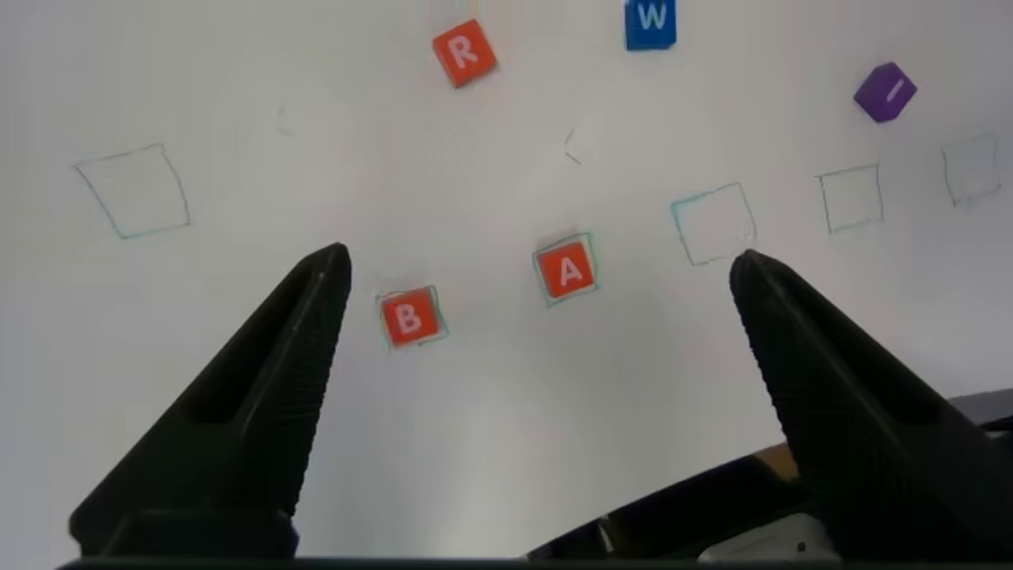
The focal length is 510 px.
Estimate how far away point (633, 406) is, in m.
0.378
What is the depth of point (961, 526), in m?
0.063
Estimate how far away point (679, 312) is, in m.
0.376
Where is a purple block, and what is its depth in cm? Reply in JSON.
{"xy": [888, 89], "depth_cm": 36.8}
